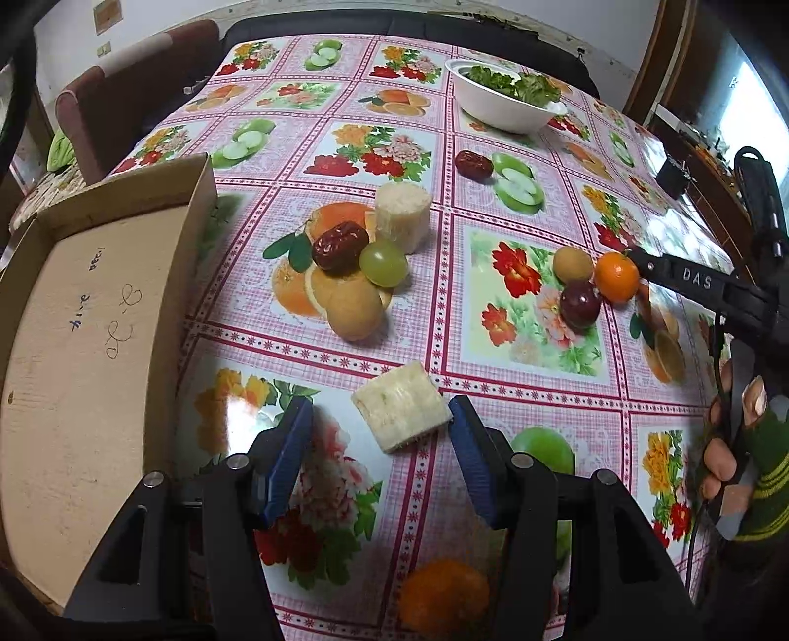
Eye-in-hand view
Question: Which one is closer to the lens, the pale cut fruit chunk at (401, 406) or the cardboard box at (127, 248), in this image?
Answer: pale cut fruit chunk

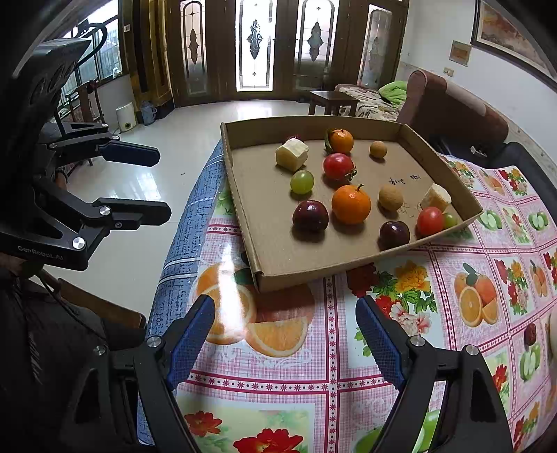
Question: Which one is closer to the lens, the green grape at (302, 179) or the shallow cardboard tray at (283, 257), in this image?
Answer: shallow cardboard tray

